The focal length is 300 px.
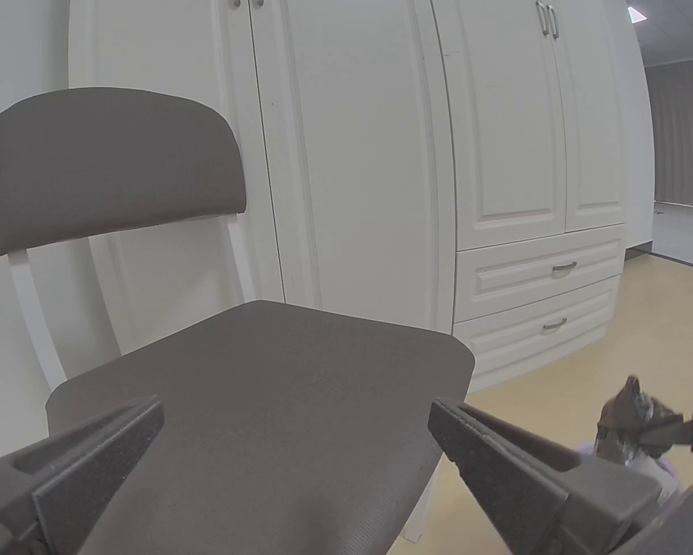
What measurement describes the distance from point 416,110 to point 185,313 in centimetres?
64.6

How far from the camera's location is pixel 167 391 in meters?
0.256

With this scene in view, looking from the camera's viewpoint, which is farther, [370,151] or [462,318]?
[462,318]

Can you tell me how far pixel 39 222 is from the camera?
0.216 metres

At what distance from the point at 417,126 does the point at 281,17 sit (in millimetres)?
352

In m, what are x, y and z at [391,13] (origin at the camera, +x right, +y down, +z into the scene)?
(0.117, -0.544, 0.486)

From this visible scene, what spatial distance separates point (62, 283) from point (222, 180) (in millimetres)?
607

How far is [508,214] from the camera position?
2.276 feet

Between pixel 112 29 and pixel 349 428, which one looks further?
pixel 112 29

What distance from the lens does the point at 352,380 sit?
278 millimetres

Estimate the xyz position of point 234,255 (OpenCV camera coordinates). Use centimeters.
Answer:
(-19.6, -3.8, 49.2)

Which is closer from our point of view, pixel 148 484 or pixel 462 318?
pixel 148 484

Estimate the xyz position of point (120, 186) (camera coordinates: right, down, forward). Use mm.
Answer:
(-288, -117, 299)

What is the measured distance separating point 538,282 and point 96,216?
99.0 cm

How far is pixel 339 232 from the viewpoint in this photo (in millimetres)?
594

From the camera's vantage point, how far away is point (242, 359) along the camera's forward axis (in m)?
0.315

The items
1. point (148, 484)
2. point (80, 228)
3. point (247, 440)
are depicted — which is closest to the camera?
point (148, 484)

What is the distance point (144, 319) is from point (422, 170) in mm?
674

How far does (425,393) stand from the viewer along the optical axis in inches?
10.05

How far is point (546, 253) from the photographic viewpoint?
29.82 inches

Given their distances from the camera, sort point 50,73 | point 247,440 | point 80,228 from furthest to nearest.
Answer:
point 50,73
point 80,228
point 247,440

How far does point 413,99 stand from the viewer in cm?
55.3

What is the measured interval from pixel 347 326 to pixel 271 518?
0.258 m
